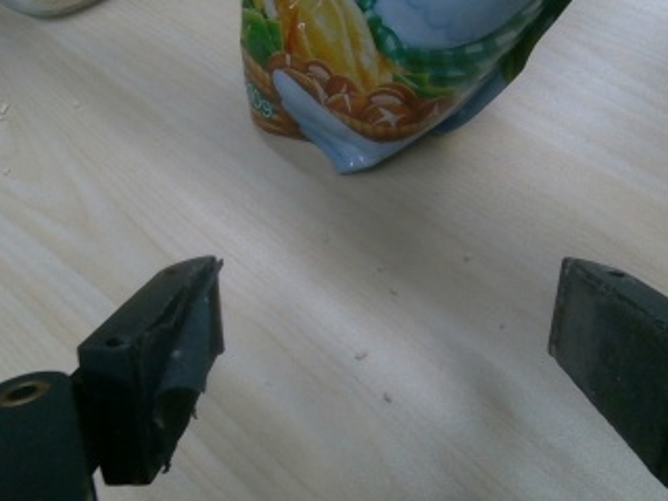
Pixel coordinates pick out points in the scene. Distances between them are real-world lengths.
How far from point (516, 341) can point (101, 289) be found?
0.398 ft

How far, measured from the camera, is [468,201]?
5.86 inches

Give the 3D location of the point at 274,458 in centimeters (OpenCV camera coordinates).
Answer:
(-1.5, 5.1, 11.2)

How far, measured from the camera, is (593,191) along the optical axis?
150 millimetres

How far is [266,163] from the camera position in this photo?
0.157m

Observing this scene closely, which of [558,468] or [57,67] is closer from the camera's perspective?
[558,468]

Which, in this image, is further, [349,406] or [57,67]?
[57,67]

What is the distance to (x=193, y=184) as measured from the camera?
0.504 feet

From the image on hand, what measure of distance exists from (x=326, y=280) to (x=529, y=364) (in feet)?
0.201

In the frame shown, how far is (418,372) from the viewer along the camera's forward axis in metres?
0.122

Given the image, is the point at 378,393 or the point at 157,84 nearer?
the point at 378,393

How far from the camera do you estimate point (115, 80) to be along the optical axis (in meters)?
0.179

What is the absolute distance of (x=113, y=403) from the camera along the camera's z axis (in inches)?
2.47

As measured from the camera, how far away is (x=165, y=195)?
0.497 feet

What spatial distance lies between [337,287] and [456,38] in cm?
7.3

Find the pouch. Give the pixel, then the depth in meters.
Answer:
(383, 74), 0.121 meters

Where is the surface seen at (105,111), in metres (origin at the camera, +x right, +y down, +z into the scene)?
(-0.085, -0.052, 0.170)

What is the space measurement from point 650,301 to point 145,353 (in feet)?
0.258
